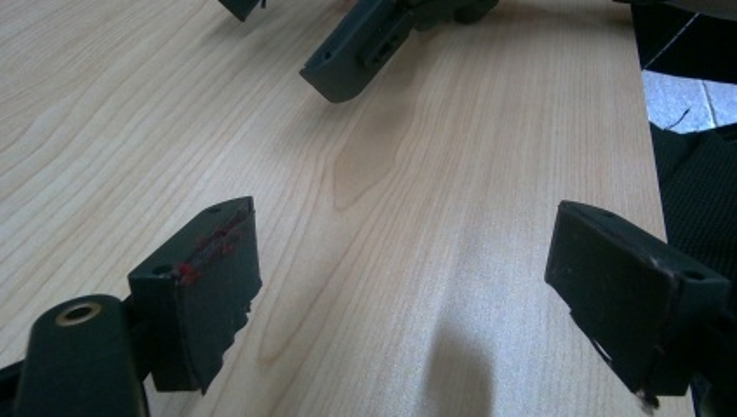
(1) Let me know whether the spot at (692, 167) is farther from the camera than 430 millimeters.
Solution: no
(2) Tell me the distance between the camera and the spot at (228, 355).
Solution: around 109 millimeters
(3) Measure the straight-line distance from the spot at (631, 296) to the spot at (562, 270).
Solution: around 21 millimeters
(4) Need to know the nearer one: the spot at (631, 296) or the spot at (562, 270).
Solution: the spot at (631, 296)
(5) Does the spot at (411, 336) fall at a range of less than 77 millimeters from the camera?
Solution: no
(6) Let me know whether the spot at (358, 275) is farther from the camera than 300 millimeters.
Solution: no
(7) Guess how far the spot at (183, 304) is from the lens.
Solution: around 64 millimeters
